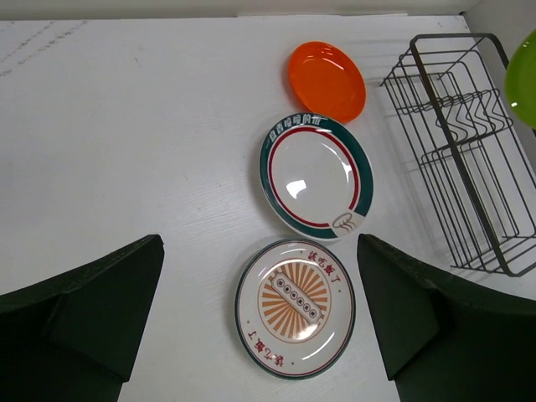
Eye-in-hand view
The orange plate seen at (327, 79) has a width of 15cm.
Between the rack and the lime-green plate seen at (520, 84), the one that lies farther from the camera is the rack.
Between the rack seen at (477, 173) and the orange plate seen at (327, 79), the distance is 38cm.
